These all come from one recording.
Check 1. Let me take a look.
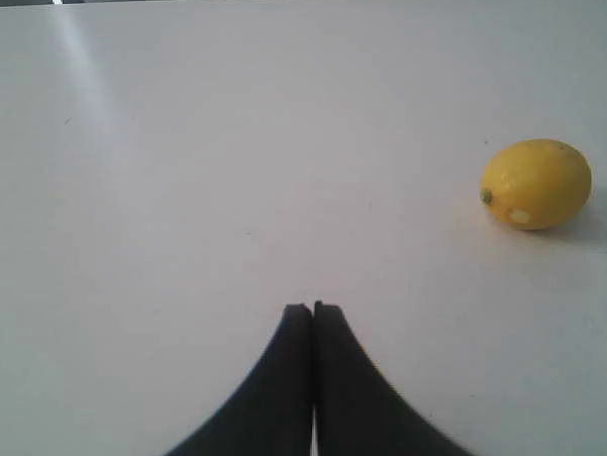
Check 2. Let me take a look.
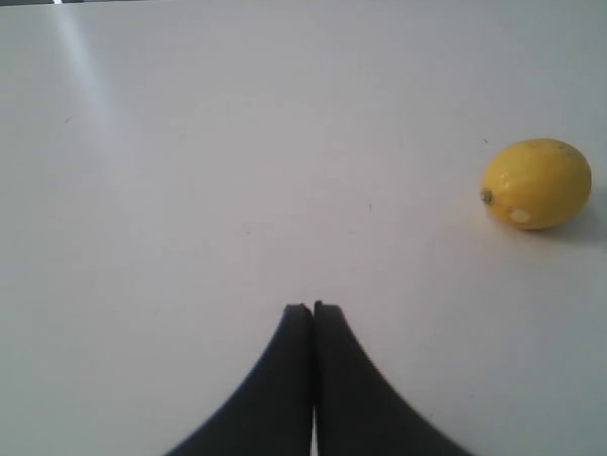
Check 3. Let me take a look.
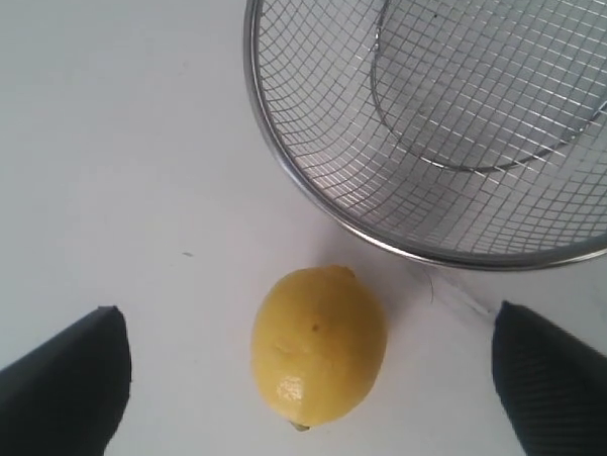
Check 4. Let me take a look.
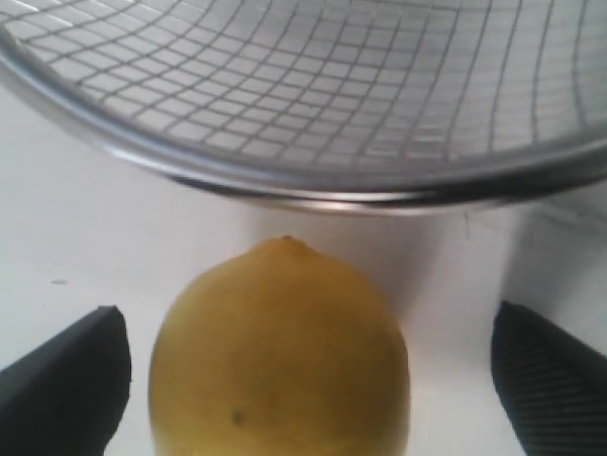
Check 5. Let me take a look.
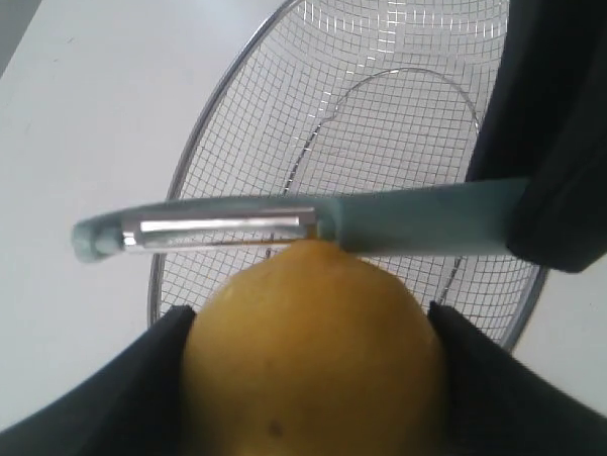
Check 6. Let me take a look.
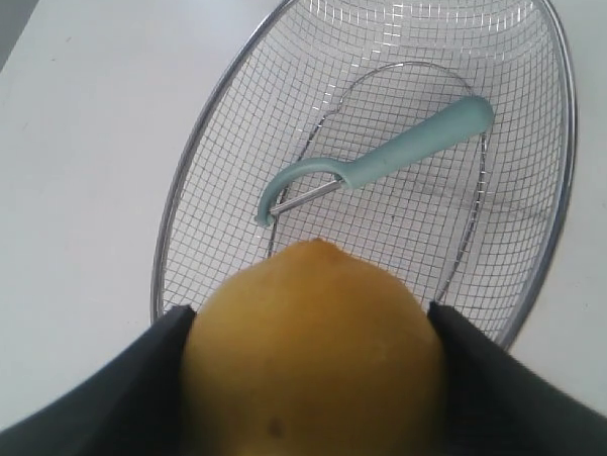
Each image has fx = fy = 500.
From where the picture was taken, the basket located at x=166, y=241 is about 12 inches away.
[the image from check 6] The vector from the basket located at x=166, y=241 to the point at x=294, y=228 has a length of 3 inches.
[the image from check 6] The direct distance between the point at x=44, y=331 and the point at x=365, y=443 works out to 15 inches.
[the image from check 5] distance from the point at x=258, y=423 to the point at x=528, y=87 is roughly 4 inches
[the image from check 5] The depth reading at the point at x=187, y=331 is 4 inches.
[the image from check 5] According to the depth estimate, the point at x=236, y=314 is 4 inches from the camera.
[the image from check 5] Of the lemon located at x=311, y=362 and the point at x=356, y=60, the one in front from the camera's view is the lemon located at x=311, y=362.
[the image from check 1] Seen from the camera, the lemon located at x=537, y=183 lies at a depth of 11 inches.
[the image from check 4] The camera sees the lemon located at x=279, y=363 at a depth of 4 inches.
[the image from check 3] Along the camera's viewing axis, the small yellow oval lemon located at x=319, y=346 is 8 inches out.
